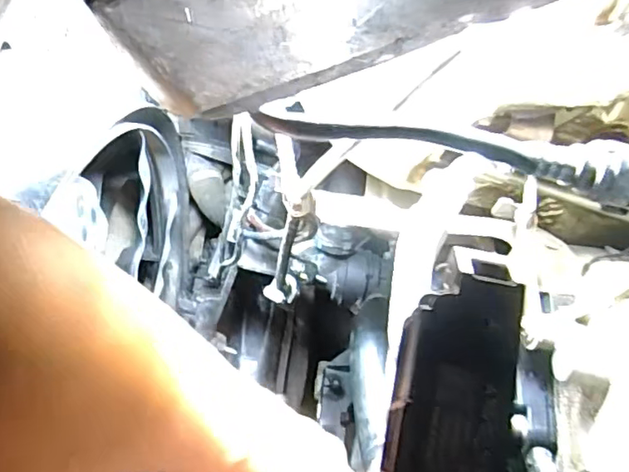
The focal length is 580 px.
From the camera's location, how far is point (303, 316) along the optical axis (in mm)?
778

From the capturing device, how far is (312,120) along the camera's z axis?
0.636ft

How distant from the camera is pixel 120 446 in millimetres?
175

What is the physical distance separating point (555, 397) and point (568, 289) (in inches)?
2.39

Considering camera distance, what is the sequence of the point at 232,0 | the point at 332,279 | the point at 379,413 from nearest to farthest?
the point at 232,0, the point at 379,413, the point at 332,279

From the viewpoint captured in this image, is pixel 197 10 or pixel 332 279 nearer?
pixel 197 10

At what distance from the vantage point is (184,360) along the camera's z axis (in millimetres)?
226

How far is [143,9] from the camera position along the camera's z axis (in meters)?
0.199

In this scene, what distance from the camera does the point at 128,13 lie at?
0.200 metres

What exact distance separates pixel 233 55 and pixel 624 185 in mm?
135

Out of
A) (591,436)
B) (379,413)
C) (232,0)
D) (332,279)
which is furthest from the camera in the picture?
(332,279)

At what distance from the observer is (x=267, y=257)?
1.704ft

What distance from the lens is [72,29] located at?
34.8cm

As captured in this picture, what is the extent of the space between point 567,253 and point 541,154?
156 mm

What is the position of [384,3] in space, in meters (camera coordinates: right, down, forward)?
(0.022, -0.073, 0.186)

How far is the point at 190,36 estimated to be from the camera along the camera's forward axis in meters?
0.196

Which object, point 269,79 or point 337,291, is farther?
point 337,291

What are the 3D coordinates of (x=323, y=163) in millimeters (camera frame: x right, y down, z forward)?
(5, -42, 337)

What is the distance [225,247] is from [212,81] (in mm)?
321

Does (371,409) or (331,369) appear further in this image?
(331,369)

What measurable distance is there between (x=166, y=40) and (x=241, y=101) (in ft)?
0.112

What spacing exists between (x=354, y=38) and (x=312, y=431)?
245 millimetres

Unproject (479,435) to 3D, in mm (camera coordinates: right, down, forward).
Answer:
(84, 101, 303)
